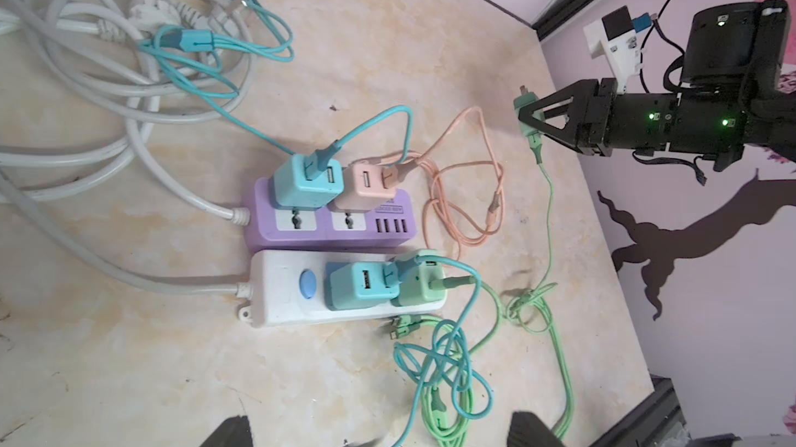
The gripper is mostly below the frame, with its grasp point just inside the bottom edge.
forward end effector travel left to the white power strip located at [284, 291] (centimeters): 16.1
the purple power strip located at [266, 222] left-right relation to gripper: left
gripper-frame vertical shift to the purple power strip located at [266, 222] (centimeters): down: 3.3
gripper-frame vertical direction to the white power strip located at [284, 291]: down
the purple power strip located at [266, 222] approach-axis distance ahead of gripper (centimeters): 18.8
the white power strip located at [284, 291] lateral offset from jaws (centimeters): left: 6.5
